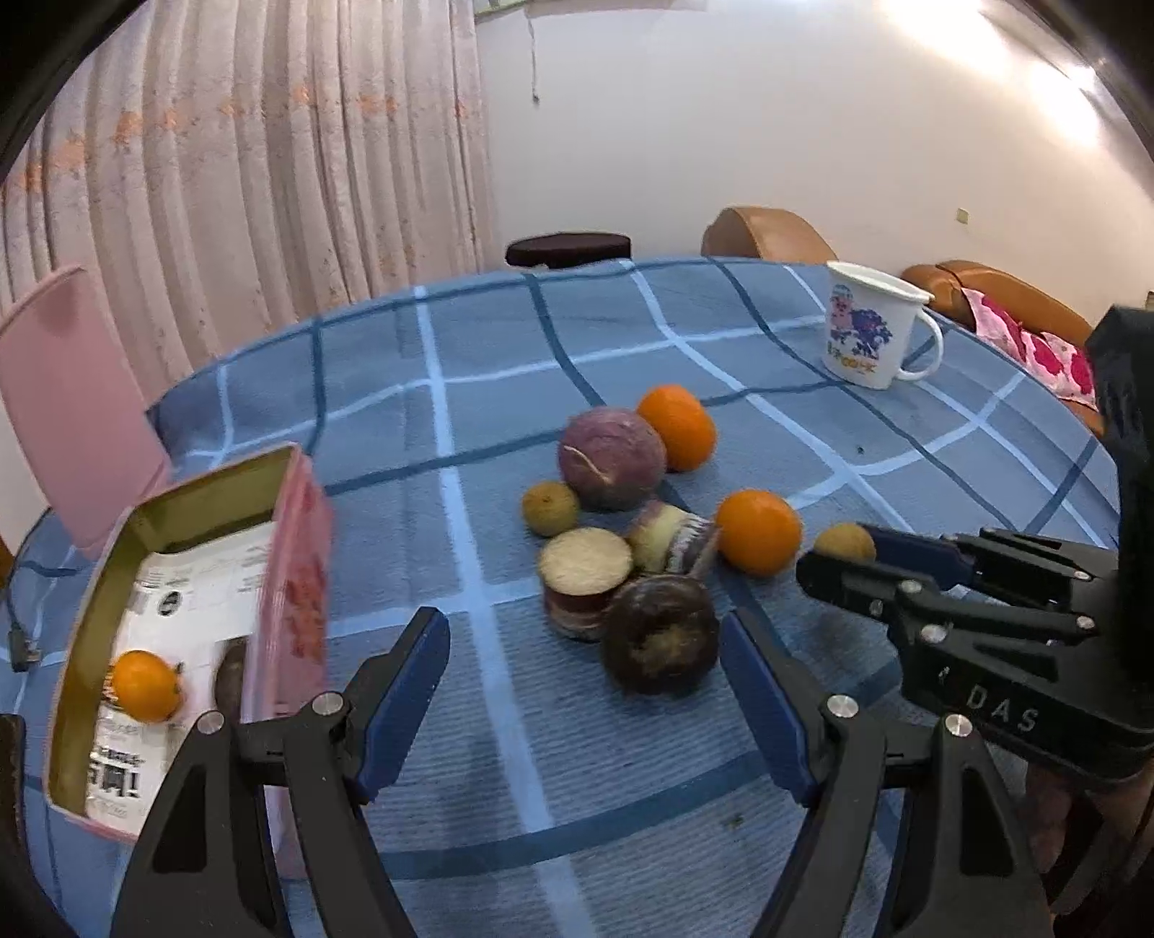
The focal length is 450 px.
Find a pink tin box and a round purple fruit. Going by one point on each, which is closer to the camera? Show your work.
Pink tin box: pixel (288, 577), depth ~ 14.5 cm
Round purple fruit: pixel (611, 458), depth ~ 18.7 cm
Compare the depths: 14.5 < 18.7
Closer: pink tin box
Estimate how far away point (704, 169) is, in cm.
186.1
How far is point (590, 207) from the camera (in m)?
2.104
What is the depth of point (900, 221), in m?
1.726
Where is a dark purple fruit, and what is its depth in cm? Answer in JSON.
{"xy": [661, 636], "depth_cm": 13.4}
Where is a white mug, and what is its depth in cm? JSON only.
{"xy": [870, 335], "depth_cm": 29.2}
